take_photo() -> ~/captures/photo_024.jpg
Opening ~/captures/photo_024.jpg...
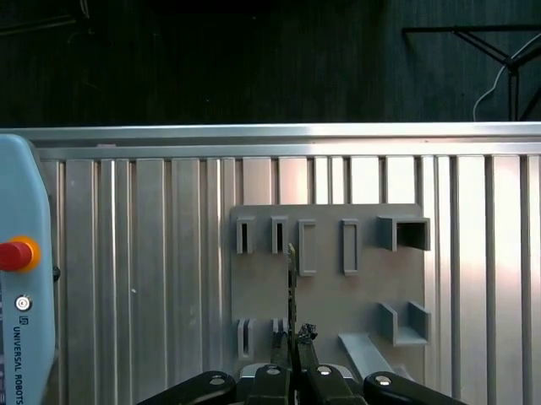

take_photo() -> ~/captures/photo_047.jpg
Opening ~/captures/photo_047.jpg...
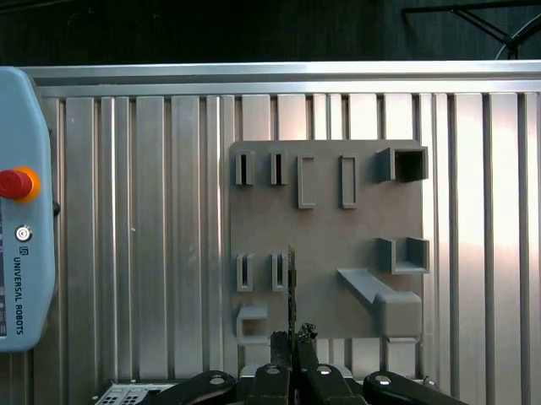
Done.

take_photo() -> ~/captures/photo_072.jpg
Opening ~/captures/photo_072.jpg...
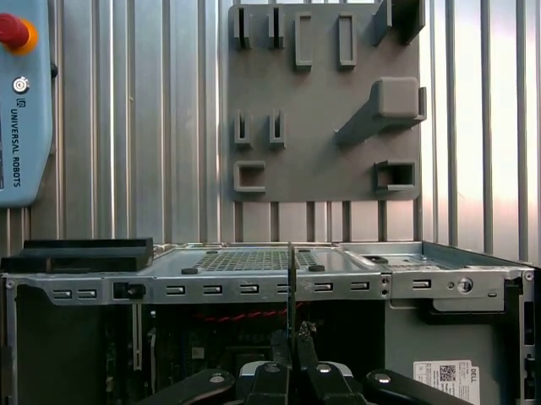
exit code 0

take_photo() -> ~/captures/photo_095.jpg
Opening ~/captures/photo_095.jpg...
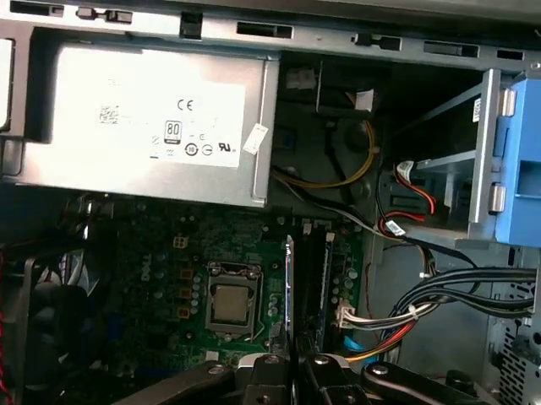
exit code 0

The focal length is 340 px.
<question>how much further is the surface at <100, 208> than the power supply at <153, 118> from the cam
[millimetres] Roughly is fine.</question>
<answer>114</answer>
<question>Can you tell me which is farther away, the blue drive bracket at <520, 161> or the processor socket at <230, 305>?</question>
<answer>processor socket</answer>
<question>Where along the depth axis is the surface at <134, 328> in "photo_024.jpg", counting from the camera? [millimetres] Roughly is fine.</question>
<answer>372</answer>
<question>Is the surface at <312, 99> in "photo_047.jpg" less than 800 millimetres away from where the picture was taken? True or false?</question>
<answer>True.</answer>
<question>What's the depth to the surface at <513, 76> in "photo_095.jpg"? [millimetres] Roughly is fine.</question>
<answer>168</answer>
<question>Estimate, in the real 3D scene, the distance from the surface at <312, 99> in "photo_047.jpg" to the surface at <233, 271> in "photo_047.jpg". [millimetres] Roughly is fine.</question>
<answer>211</answer>
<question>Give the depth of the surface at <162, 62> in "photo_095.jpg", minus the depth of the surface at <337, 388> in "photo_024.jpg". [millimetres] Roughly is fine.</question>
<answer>69</answer>
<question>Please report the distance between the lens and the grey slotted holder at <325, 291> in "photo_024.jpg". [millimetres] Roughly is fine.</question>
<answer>363</answer>
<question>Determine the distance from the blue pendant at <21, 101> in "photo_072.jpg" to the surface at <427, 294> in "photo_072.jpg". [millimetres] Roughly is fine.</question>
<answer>403</answer>
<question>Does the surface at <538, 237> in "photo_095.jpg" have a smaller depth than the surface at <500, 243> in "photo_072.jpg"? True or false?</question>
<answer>True.</answer>
